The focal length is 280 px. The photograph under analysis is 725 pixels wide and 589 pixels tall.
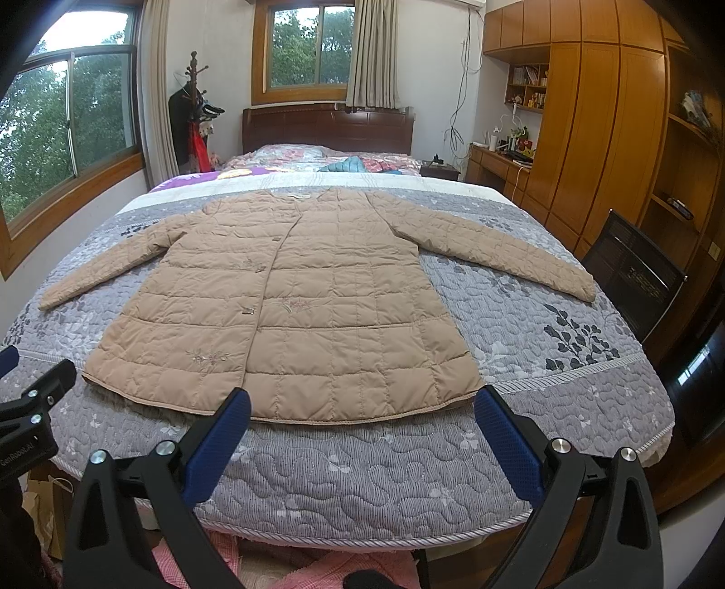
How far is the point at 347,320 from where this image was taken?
33.0 cm

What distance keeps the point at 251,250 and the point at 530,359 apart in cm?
45.8

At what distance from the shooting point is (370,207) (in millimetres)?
591

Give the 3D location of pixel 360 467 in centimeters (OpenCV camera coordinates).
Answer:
(-0.2, 14.1, 21.7)

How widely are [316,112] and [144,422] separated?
299.8 centimetres

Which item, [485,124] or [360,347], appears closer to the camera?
[360,347]

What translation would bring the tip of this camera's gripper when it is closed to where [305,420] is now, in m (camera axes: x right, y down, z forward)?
(-0.055, 0.067, 0.109)

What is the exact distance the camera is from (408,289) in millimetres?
375

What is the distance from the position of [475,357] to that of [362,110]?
114.35 inches

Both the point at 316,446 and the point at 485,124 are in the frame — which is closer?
the point at 316,446

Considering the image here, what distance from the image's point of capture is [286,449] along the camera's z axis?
0.732 ft

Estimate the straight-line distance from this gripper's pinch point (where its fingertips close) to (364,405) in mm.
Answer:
135

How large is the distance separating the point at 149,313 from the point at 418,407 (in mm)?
371

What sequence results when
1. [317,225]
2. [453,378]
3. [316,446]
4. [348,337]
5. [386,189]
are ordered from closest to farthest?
[316,446], [453,378], [348,337], [317,225], [386,189]

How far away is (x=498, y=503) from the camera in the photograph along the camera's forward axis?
0.616 feet

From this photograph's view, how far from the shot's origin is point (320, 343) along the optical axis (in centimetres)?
30.3

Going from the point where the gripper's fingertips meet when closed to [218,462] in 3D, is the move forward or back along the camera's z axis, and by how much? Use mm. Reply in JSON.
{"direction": "back", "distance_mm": 55}

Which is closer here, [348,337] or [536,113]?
[348,337]

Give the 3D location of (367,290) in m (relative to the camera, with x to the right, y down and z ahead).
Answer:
(0.006, -0.024, 0.372)

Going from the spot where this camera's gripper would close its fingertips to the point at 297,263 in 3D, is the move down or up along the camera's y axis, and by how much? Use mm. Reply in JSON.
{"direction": "up", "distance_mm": 105}

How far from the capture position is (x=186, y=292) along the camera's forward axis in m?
0.35

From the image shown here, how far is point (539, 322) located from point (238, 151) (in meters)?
3.18

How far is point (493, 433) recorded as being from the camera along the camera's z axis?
0.09 metres

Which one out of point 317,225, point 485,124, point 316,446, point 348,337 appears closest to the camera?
point 316,446

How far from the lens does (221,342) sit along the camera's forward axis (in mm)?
289

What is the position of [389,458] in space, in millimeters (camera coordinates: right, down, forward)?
(24, 136, 226)

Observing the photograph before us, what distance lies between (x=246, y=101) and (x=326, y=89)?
0.86 meters
